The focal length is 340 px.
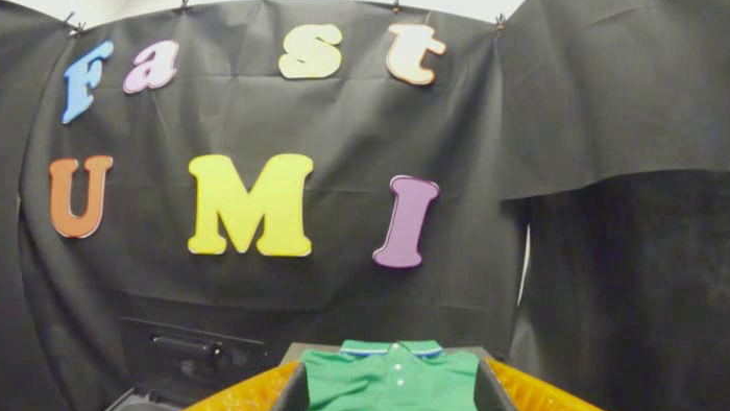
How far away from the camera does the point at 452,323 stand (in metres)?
0.913

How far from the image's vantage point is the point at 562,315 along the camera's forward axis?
0.692 meters

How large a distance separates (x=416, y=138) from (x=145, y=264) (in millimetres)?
924

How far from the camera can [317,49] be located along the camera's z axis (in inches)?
36.72

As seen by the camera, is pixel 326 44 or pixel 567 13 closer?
pixel 567 13

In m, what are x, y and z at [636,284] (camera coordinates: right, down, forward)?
(0.515, 0.161, 0.466)

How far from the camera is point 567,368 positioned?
625mm

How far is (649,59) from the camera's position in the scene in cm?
36.0

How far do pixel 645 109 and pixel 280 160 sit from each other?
0.865 meters

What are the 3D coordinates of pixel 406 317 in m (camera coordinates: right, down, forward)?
(0.117, 0.375, 0.929)

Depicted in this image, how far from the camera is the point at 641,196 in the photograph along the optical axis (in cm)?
47.3

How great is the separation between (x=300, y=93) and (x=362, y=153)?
0.919 feet

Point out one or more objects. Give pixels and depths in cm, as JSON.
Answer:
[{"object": "folded green polo shirt", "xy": [394, 403], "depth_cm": 33.1}, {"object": "bar handle", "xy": [186, 347], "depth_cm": 54.9}]

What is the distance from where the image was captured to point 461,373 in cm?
39.1

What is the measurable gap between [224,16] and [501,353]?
1.563 m

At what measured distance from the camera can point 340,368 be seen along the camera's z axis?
1.344 feet

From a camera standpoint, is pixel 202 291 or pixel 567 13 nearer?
pixel 567 13

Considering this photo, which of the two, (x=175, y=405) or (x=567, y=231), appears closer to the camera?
(x=175, y=405)
